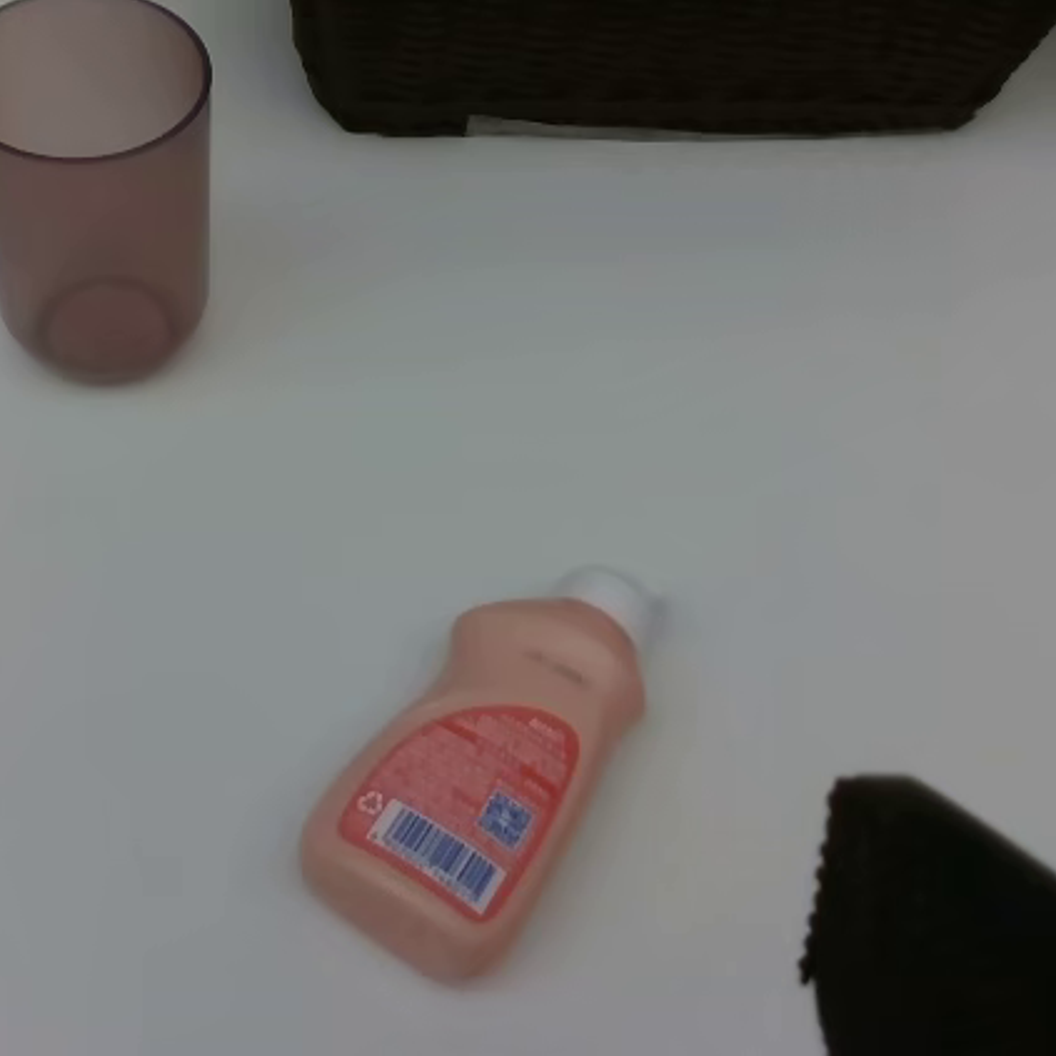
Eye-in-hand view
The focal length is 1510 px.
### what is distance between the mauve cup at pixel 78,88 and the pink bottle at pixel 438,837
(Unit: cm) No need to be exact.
Best guess: 23 centimeters.

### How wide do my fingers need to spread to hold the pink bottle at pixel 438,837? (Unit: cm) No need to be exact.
About 5 centimeters across.

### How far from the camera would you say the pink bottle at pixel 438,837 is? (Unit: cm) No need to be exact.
Depth: 35 centimeters.

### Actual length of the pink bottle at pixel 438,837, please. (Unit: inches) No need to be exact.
Maybe 5 inches.

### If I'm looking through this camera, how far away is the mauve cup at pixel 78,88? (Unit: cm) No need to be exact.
The camera is 44 centimeters from the mauve cup at pixel 78,88.

